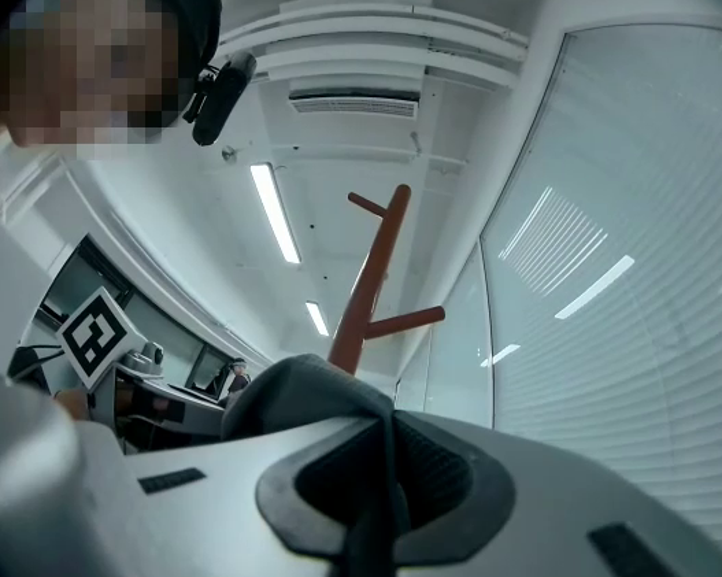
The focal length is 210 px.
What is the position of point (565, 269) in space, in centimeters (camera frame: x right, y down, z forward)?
(50.2, -6.2, 37.4)

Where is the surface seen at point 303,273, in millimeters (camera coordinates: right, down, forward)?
(-901, -241, 3253)

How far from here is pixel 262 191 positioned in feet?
5.542

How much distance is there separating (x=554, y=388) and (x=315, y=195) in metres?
2.405

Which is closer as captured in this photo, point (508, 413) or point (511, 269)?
point (508, 413)

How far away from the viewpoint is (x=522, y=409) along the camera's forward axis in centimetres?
40.8

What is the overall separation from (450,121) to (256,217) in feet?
7.770

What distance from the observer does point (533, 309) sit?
481 mm

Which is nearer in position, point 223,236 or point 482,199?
point 482,199

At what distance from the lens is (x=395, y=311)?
3.453 metres

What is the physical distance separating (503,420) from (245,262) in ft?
12.036

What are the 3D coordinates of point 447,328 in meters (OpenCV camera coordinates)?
(0.589, 0.268, 1.321)

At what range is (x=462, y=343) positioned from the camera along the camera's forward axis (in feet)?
3.225

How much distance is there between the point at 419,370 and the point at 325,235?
192.4 centimetres

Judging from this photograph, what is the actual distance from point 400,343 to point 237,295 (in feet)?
10.378

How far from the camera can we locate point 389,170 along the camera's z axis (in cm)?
177.1

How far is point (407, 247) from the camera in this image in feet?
7.665

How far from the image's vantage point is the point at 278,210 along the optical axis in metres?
1.830

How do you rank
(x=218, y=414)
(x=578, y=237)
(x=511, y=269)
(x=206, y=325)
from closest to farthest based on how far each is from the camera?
(x=218, y=414) < (x=578, y=237) < (x=511, y=269) < (x=206, y=325)

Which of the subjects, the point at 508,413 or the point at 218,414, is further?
the point at 508,413

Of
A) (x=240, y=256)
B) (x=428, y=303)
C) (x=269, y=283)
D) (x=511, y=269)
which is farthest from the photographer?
(x=269, y=283)

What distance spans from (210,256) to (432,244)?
9.456ft

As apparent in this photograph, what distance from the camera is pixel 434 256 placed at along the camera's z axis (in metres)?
2.232
